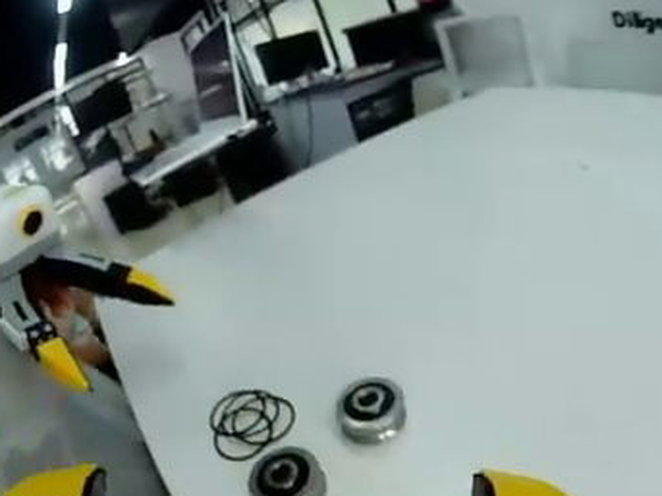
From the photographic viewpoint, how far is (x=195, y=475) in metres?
0.226

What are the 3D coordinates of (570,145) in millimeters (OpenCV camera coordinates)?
(379, -164, 551)

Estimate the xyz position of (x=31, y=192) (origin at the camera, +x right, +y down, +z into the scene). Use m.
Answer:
(-0.252, -0.052, 0.278)

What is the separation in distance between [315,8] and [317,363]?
13.290 ft

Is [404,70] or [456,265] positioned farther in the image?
[404,70]

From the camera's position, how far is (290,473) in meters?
0.195

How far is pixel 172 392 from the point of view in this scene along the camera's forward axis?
1.006 ft

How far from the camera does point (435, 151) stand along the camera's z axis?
2.212 ft

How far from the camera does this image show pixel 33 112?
3737 mm

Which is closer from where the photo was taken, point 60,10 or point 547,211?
point 547,211

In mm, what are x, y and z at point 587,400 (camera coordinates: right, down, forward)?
(158, 88, 199)

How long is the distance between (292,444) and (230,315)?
0.184 metres

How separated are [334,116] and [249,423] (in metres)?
2.109

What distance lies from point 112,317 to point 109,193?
11.180ft

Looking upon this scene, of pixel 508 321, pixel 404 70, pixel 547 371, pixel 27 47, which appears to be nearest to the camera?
pixel 547 371

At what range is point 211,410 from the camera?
27.9 cm

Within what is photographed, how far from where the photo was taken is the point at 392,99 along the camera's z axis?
221.3 centimetres

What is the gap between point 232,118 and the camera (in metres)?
0.808

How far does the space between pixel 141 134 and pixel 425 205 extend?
420.1cm

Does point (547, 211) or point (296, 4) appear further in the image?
point (296, 4)

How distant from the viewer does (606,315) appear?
251 mm

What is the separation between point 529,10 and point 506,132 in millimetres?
1691

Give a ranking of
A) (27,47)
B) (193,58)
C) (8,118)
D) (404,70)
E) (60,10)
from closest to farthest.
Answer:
(193,58)
(404,70)
(60,10)
(27,47)
(8,118)
